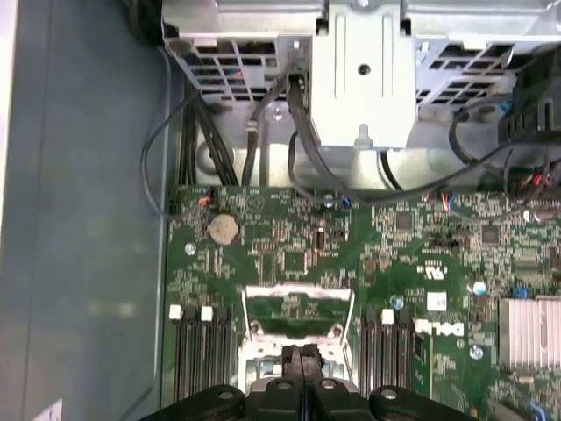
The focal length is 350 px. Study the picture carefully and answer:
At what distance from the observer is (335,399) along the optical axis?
3.75 inches

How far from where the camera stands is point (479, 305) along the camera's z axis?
227 mm

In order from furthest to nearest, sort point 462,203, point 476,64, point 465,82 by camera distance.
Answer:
point 462,203 > point 465,82 > point 476,64

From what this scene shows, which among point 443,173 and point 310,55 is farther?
point 443,173

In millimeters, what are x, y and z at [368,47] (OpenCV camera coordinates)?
(42, -77, 161)

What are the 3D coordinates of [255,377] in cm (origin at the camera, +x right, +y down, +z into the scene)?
(-1.5, 10.9, 23.0)

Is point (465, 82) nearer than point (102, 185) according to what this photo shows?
No

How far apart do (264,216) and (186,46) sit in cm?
11.4

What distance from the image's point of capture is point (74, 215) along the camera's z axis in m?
0.137

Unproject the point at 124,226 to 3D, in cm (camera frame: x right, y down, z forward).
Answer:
(-8.2, 0.7, 18.4)

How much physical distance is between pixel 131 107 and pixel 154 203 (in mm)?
56

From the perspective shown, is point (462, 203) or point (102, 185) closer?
point (102, 185)

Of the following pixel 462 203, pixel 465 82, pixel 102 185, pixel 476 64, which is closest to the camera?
pixel 102 185

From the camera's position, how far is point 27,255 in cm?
11.4

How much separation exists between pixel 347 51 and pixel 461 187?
0.140 metres

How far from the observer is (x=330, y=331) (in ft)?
0.766

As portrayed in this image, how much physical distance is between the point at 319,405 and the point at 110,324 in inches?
4.84

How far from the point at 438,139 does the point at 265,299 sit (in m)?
0.169

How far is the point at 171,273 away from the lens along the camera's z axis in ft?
0.790

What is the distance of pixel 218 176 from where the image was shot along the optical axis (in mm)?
254

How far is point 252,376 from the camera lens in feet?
0.758

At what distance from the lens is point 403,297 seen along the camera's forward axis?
0.767 ft

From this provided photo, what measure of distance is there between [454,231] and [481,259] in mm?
26
